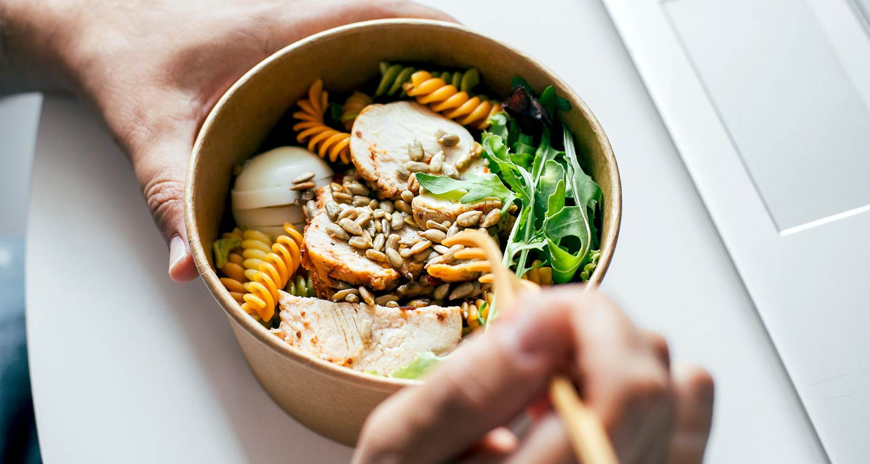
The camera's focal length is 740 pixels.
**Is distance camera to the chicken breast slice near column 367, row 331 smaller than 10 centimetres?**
No.

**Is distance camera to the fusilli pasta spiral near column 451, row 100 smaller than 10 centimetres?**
No.

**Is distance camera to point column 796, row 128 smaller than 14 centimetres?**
No.

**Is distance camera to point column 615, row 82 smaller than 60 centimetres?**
Yes.

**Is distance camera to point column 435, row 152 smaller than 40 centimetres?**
Yes.

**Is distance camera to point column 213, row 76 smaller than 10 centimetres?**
No.

